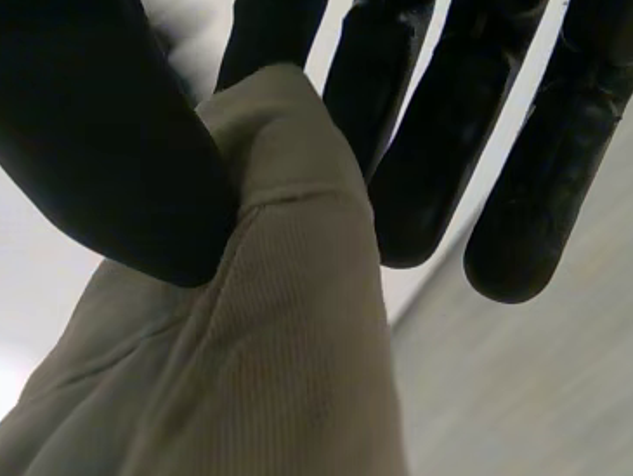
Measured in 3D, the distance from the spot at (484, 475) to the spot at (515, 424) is 64 millimetres.
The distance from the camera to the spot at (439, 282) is 892 millimetres.
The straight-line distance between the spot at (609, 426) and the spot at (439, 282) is 287 millimetres.
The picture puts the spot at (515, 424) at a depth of 735 millimetres.
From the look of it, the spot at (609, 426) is 671 millimetres from the camera.
